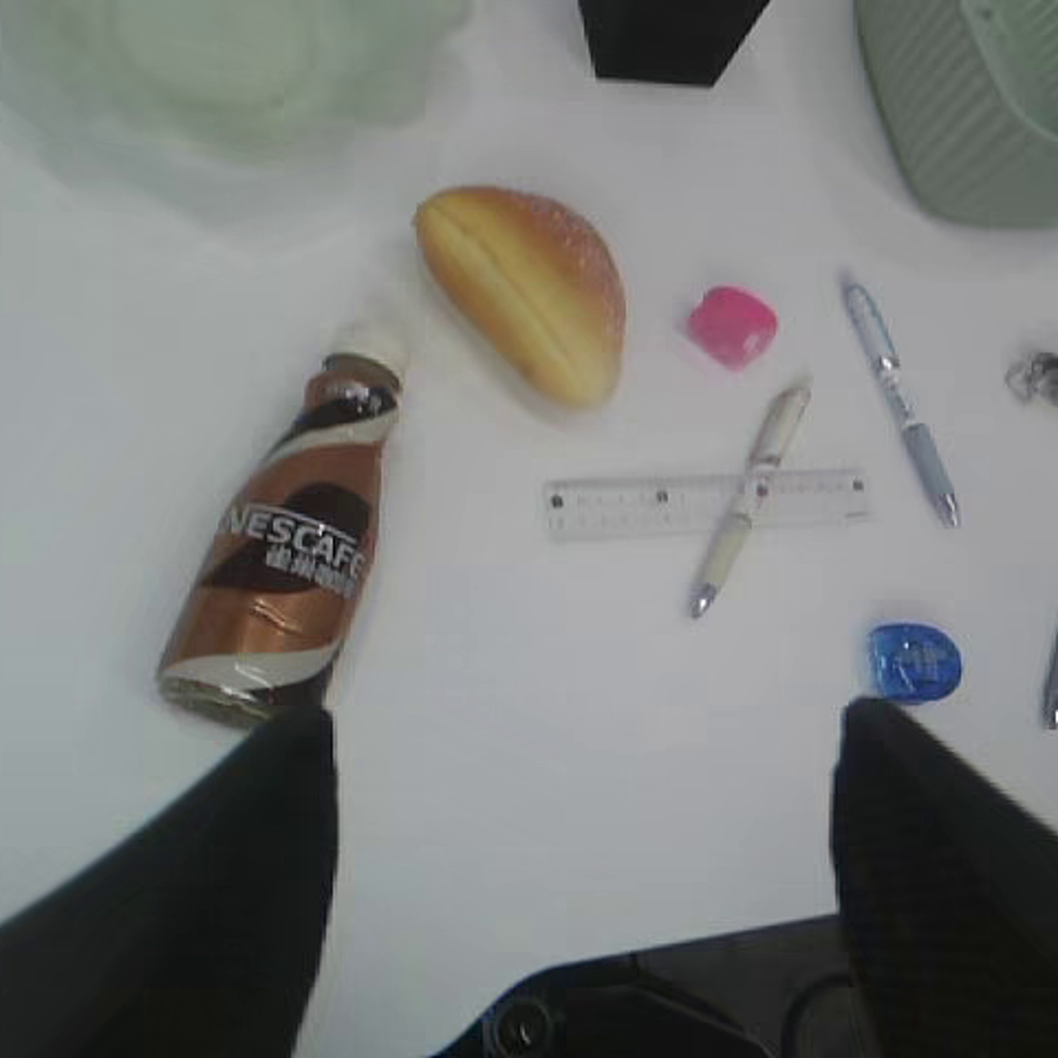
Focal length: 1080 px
With respect to the bread near 514,258, the coffee bottle near 261,633 is positioned to the left in the frame.
If the coffee bottle near 261,633 were picked up and set down at the ruler near 594,508, it would have traveled across the image to the right.
Along the image's vertical axis, the bread near 514,258 is displaced from the coffee bottle near 261,633 in this direction: up.
